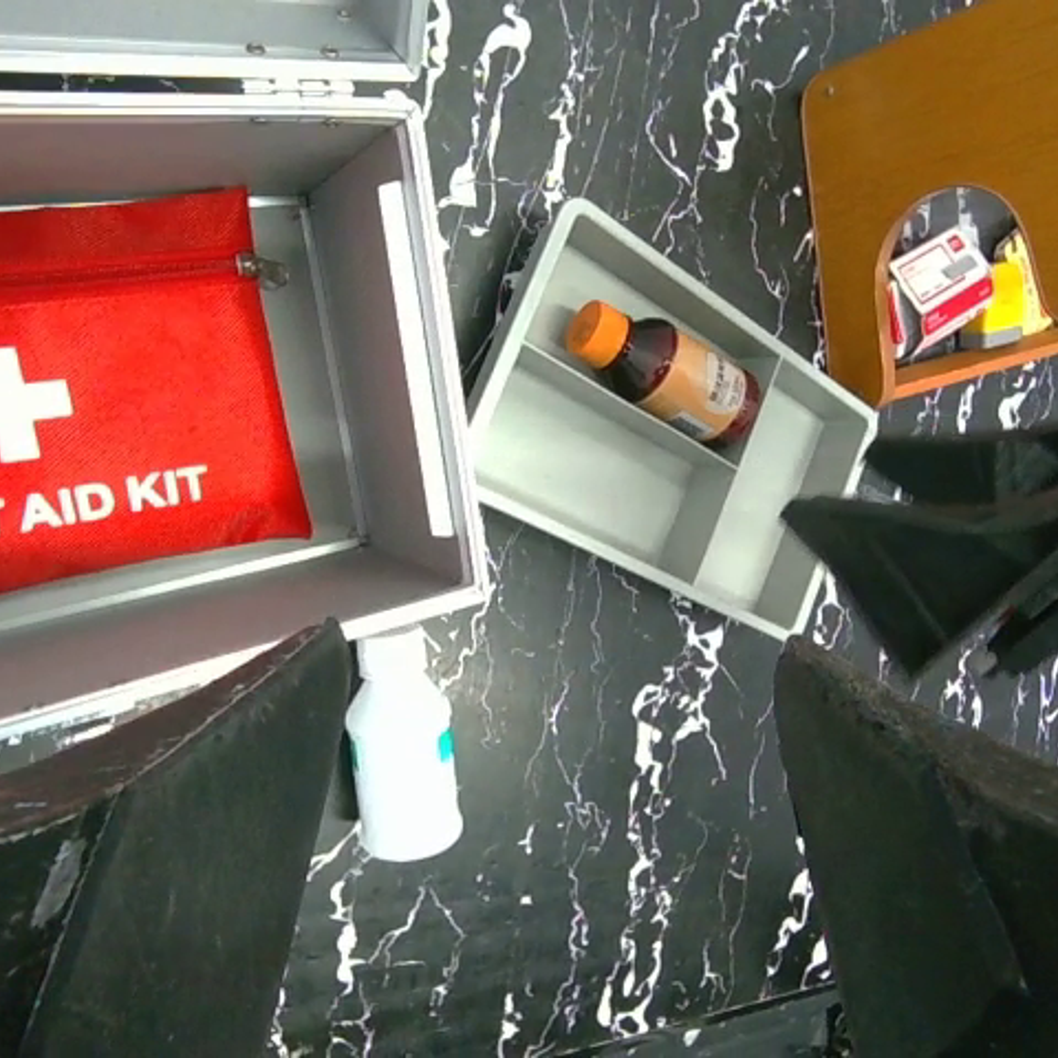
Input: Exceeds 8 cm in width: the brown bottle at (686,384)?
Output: no
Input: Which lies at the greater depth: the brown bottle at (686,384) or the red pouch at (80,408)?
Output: The more distant is the brown bottle.
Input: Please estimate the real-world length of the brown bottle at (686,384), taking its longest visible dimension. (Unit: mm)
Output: Probably 105 mm.
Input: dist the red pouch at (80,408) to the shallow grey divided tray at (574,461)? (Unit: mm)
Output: That's roughly 224 mm.
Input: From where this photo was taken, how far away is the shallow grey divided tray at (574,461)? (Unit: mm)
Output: 438 mm.
